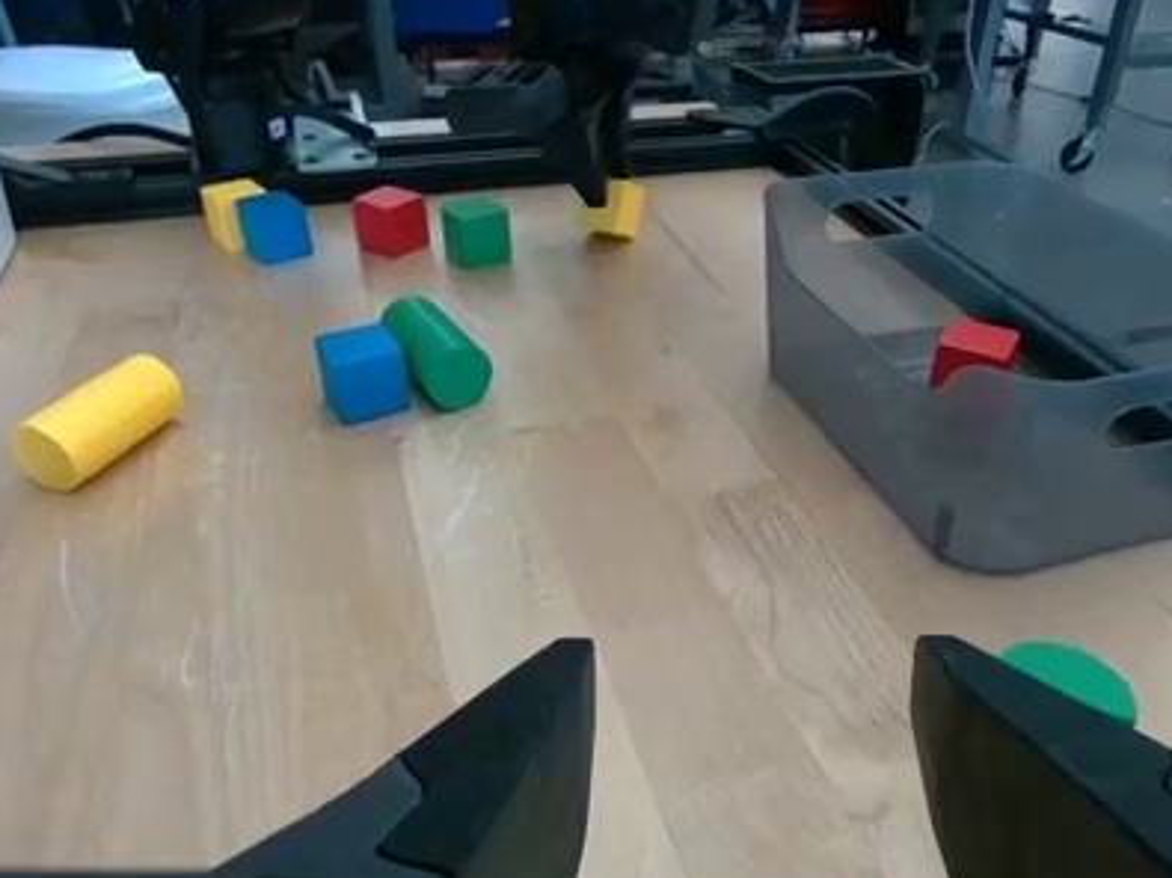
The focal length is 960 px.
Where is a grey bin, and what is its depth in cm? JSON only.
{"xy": [1036, 473], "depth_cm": 30.9}
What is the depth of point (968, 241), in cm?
49.7
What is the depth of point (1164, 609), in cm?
32.7
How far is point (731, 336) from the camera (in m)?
0.485
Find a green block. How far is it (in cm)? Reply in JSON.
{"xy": [476, 226], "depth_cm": 53.6}
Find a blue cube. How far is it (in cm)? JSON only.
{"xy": [357, 354], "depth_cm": 39.8}
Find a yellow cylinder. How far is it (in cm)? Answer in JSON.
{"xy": [87, 428], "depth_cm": 36.0}
